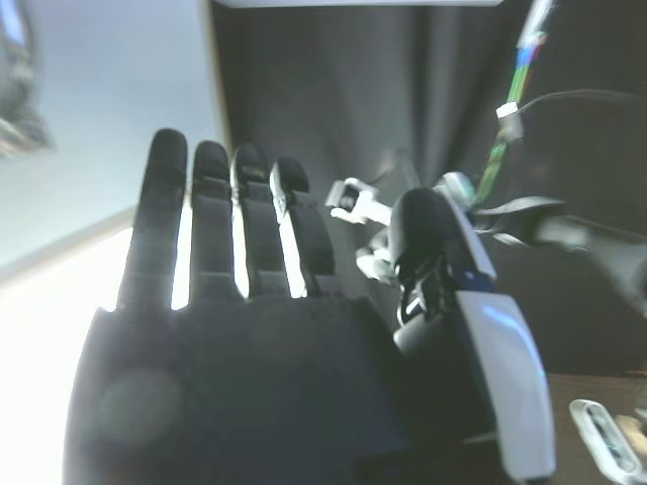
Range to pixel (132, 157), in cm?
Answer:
24 centimeters
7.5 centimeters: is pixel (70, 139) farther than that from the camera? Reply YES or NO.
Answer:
YES
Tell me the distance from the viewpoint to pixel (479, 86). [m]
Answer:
0.71 meters
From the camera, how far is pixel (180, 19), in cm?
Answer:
26 centimeters
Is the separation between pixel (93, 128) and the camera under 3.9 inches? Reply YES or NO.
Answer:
NO
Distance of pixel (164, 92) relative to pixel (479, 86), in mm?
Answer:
708 millimeters
